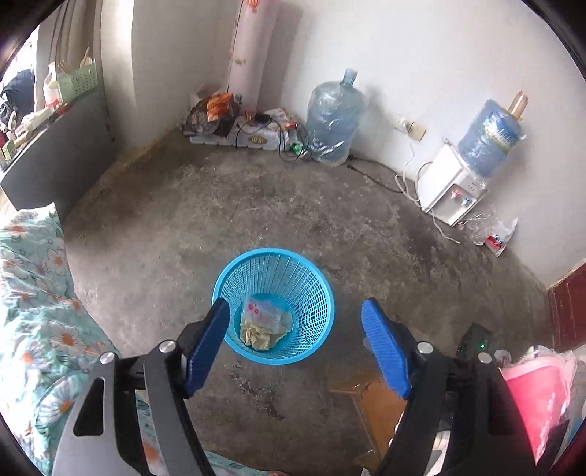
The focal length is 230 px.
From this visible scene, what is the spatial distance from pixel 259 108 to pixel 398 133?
0.813 meters

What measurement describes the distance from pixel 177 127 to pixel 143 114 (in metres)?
0.274

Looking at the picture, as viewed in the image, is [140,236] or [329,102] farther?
[329,102]

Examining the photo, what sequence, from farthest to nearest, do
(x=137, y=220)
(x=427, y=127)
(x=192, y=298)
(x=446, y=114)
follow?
(x=427, y=127)
(x=446, y=114)
(x=137, y=220)
(x=192, y=298)

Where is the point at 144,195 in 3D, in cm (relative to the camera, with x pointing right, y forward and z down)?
(-59.7, 74.6, -20.4)

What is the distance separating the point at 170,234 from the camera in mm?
693

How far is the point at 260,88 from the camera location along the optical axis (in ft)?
3.419

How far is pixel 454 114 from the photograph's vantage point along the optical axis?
2.631 feet

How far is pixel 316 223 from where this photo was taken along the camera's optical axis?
85.9 centimetres

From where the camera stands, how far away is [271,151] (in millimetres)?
1038

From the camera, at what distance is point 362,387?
0.439 m

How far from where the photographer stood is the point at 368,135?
3.651 ft

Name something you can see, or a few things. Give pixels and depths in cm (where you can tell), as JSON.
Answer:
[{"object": "floral quilt", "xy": [37, 293]}, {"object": "plastic bag", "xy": [494, 231]}, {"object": "water jug", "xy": [332, 121]}, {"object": "pink cloth", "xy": [538, 395]}, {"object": "dispenser", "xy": [454, 187], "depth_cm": 90.8}, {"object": "blue mesh waste basket", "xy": [311, 289]}]

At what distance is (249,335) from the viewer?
0.568m

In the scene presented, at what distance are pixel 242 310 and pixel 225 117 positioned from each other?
0.799 meters

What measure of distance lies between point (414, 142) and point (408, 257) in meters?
0.677

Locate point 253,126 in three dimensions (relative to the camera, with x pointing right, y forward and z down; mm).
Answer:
(-190, 956, -570)

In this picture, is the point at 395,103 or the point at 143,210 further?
the point at 395,103
